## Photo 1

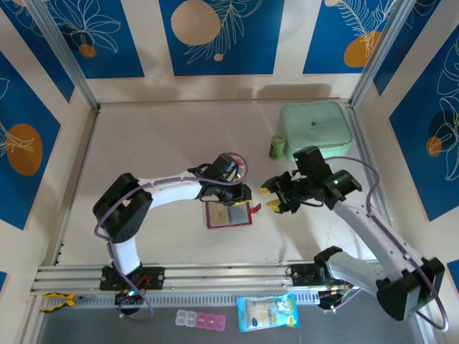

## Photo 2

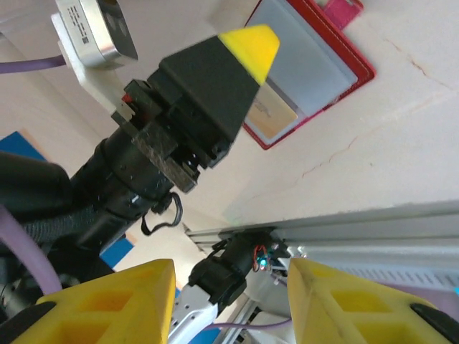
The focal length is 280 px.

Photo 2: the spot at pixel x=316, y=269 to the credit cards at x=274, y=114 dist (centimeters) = 22.6
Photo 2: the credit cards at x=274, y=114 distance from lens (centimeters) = 28.8
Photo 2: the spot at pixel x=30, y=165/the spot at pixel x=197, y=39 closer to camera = spot at pixel x=30, y=165
